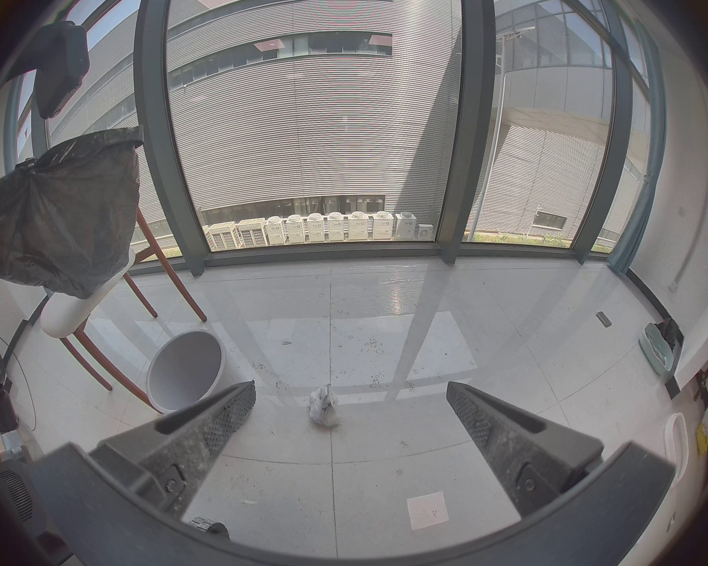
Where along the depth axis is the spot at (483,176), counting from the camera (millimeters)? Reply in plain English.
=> The spot at (483,176) appears at a camera distance of 932mm.
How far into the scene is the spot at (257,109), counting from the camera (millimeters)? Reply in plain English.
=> The distance between the lens and the spot at (257,109) is 692mm.
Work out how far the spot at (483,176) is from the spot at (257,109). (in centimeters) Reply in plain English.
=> Taking depth into account, the spot at (483,176) and the spot at (257,109) are 120.0cm apart.
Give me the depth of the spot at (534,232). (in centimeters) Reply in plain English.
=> Measured from the camera, the spot at (534,232) is 120.4cm away.
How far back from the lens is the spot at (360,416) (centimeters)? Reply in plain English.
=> In camera coordinates, the spot at (360,416) has a depth of 56.1cm.
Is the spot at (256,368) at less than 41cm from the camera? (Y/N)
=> N.
